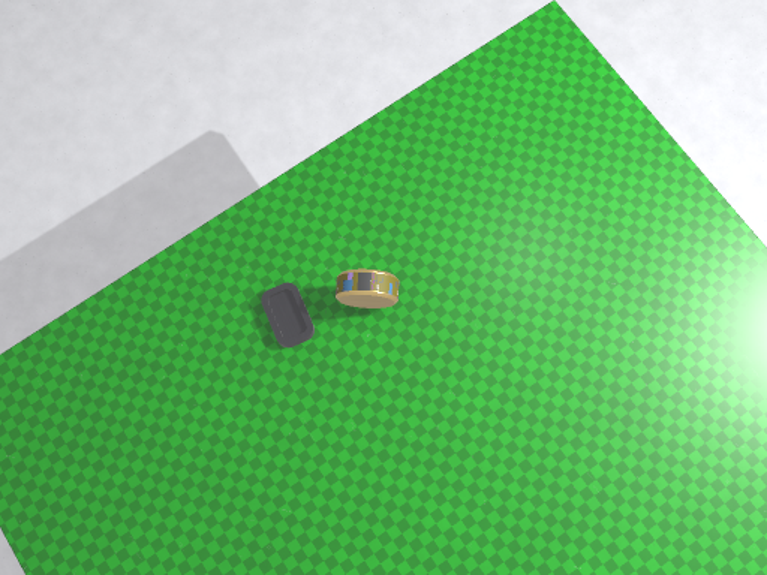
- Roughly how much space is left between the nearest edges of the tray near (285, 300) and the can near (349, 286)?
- 5 cm
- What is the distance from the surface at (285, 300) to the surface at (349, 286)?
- 12 cm
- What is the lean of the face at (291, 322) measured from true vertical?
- 90 deg
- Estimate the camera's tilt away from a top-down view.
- 15 deg
